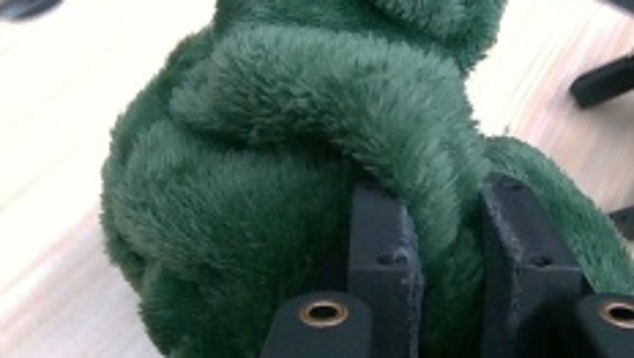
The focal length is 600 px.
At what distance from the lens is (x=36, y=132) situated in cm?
32.9

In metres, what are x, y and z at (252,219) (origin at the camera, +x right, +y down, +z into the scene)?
(-0.010, 0.007, 0.100)

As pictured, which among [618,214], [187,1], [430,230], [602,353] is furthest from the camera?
[187,1]

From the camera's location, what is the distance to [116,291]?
28.0 centimetres

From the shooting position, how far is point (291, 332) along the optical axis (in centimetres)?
6.6

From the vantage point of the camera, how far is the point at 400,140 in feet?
0.295

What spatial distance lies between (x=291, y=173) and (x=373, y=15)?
0.033m

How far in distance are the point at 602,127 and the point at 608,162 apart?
0.027 meters

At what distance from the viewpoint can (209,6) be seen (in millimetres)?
392

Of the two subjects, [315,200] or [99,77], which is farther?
[99,77]

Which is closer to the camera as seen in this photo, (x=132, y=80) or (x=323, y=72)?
(x=323, y=72)

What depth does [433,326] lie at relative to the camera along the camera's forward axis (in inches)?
3.55

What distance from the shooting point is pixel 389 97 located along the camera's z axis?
9.0 centimetres

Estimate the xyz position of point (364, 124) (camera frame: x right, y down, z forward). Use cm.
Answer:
(0.8, -0.8, 9.1)

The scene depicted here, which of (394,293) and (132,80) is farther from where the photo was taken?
(132,80)

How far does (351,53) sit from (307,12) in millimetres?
16

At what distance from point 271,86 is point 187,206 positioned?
0.026 m

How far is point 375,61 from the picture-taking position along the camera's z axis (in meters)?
0.091

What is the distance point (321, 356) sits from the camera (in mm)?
62

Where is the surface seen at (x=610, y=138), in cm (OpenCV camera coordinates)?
(18.0, -2.5, 34.5)

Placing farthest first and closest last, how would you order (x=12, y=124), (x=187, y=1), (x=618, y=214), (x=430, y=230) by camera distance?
(x=187, y=1)
(x=12, y=124)
(x=618, y=214)
(x=430, y=230)

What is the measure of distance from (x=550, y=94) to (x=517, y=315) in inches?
12.68

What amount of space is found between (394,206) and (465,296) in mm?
18
